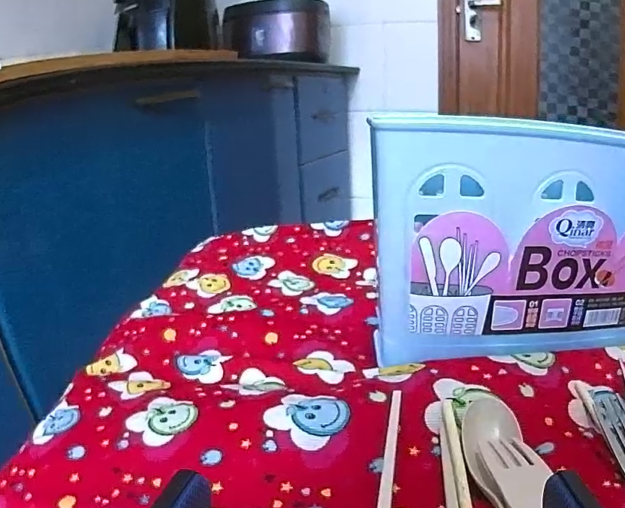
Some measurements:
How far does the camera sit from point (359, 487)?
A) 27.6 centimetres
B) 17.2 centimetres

B

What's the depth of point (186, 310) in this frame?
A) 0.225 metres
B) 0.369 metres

B

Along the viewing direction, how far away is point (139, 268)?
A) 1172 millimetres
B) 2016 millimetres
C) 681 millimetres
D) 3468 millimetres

C

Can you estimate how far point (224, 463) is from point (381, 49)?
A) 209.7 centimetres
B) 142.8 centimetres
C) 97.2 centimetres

B

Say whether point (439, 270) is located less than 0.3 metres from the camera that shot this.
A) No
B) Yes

B

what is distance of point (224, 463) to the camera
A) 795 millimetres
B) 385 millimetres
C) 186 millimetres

C

